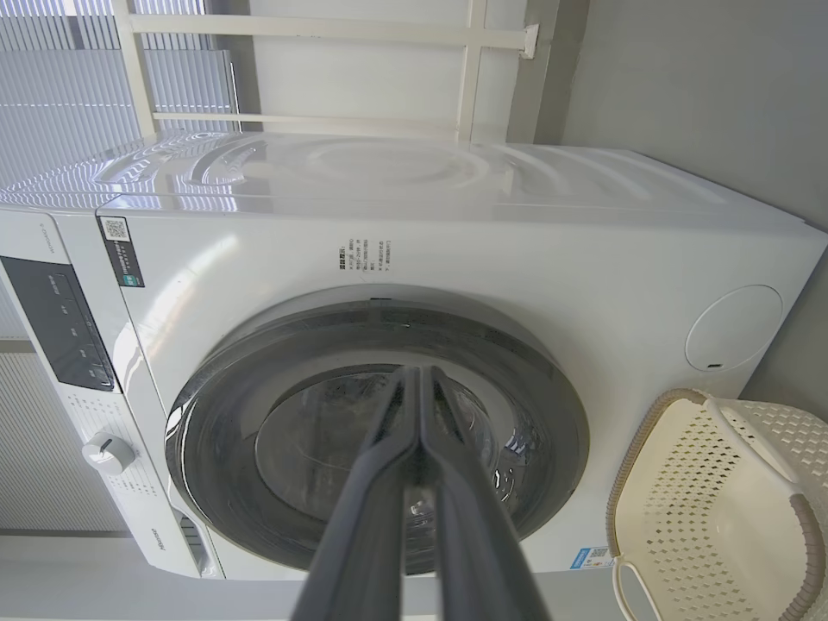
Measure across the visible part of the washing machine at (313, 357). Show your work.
True size ≈ 75.1 cm
Edge pixels: (39, 353), (757, 364)
Size in the image = sqrt((757 - 39)^2 + (364 - 353)^2) = 718 px
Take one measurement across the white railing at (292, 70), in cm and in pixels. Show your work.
True size ≈ 74.2 cm
Edge pixels: (126, 70), (478, 70)
Size in the image = 478 - 126 = 352 px
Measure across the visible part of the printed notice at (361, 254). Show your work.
True size ≈ 4.6 cm
Edge pixels: (338, 254), (392, 254)
Size in the image = 392 - 338 = 54 px
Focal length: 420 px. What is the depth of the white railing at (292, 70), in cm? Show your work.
Distance = focal length * true size / size in the image = 420 * 74.2 / 352 = 88.5 cm
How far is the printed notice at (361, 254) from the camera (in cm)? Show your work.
Distance = focal length * true size / size in the image = 420 * 4.6 / 54 = 35.8 cm
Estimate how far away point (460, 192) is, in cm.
40.9
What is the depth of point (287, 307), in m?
0.373
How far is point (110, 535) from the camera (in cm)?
170.4
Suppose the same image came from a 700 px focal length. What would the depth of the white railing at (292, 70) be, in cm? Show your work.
Distance = focal length * true size / size in the image = 700 * 74.2 / 352 = 147.6 cm
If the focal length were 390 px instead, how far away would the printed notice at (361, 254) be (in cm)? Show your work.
Distance = focal length * true size / size in the image = 390 * 4.6 / 54 = 33.2 cm
